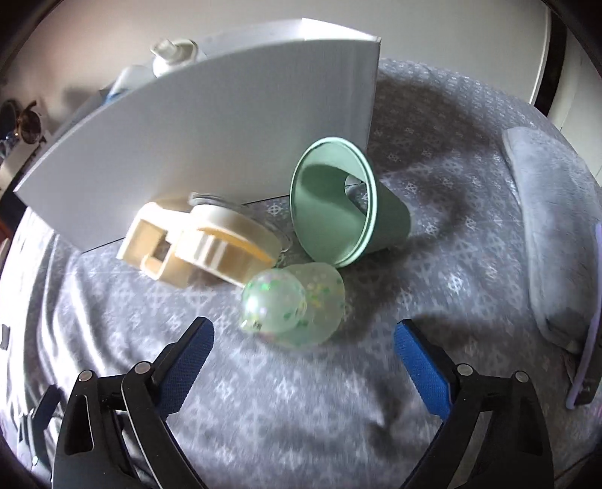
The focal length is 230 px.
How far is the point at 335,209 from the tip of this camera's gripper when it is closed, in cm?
6.7

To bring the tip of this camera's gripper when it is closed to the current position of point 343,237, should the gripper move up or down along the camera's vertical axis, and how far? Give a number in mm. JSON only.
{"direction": "up", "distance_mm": 45}

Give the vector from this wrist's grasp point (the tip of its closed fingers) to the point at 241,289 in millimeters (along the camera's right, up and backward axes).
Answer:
(-36, 15, -1)

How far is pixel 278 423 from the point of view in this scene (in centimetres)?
9.3

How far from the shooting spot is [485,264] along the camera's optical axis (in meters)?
0.12

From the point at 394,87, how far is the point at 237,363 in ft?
1.16

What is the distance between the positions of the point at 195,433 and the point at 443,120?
0.35 m

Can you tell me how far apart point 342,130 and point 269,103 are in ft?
0.15

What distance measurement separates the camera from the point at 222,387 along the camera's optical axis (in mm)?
104

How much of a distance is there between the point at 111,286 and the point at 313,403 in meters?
0.17

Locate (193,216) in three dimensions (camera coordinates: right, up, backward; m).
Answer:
(-0.050, 0.017, -0.098)

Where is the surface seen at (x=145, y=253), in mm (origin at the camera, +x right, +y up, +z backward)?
(-107, 0, -134)

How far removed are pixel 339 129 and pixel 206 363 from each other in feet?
0.51

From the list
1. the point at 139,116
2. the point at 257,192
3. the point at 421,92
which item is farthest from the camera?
the point at 421,92

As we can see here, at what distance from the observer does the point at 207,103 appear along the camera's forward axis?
90 millimetres

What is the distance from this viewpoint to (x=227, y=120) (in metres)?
0.10

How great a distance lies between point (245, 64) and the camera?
77 mm

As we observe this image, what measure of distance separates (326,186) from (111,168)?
0.448 feet

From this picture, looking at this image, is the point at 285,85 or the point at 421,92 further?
the point at 421,92

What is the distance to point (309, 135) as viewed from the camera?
0.400 feet

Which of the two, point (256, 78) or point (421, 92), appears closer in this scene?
point (256, 78)

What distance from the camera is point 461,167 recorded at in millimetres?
159

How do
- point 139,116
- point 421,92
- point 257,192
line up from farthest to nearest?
point 421,92 → point 257,192 → point 139,116

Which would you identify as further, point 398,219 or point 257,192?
point 257,192

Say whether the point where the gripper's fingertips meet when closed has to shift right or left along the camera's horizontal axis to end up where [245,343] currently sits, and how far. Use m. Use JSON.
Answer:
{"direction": "left", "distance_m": 0.031}

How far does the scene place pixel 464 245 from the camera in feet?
0.41

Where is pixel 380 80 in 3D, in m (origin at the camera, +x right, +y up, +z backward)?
(0.114, 0.252, -0.255)
